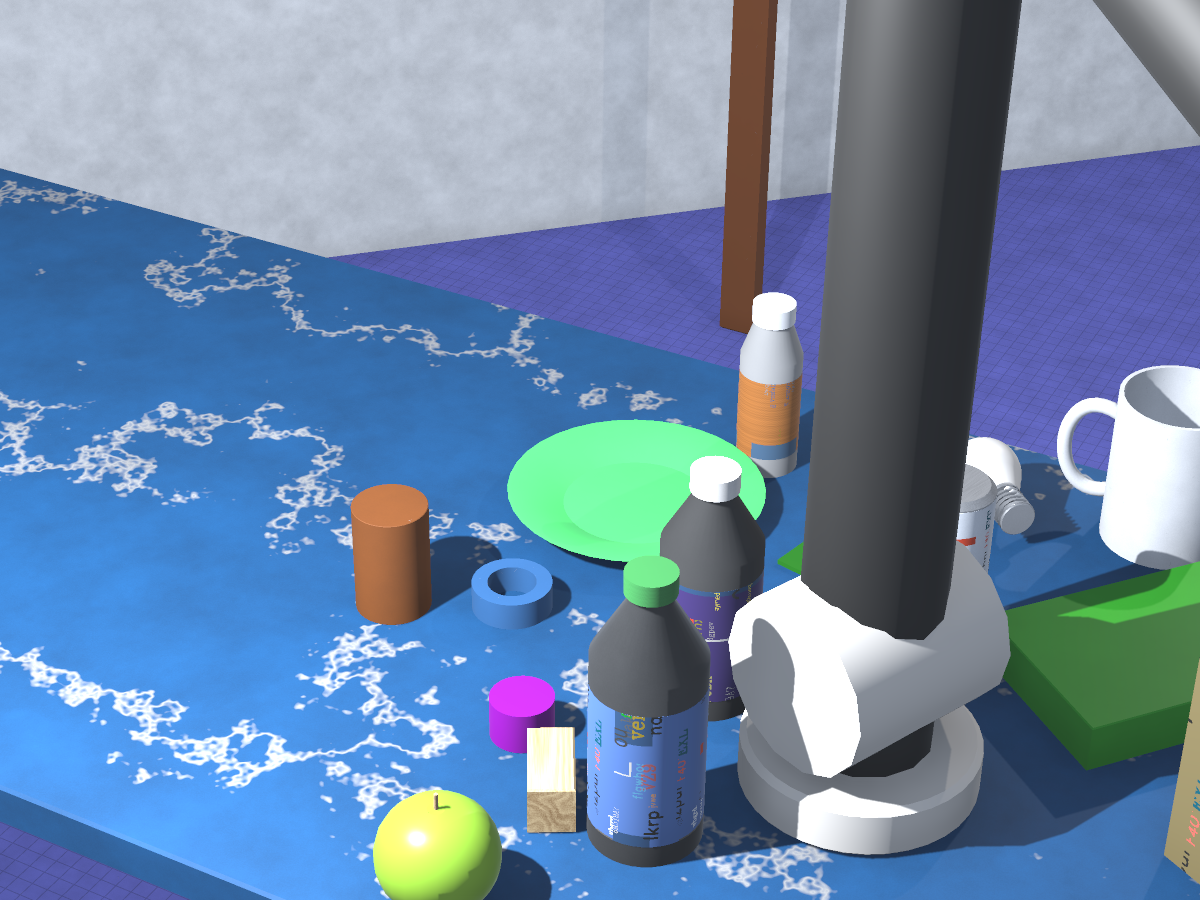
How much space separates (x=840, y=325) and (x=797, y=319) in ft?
8.180

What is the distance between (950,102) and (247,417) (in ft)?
2.492

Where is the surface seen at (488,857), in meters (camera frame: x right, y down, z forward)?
(-0.060, 0.219, 1.288)

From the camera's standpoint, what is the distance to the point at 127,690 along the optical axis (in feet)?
4.851

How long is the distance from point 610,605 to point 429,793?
28.5 cm

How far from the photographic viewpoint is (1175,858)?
4.438 ft

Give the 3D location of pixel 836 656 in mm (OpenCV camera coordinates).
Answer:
(127, 111, 1291)

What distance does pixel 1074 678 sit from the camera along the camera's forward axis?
1446 mm

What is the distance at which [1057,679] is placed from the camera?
1445mm

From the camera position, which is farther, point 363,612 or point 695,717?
point 363,612

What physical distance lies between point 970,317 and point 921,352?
32 mm

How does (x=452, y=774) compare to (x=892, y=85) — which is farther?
(x=452, y=774)

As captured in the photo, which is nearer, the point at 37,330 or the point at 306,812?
the point at 306,812

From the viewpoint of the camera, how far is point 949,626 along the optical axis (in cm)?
132.9

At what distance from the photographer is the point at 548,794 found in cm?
135.6

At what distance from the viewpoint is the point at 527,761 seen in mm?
1376

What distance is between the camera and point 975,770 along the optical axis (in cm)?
137.3
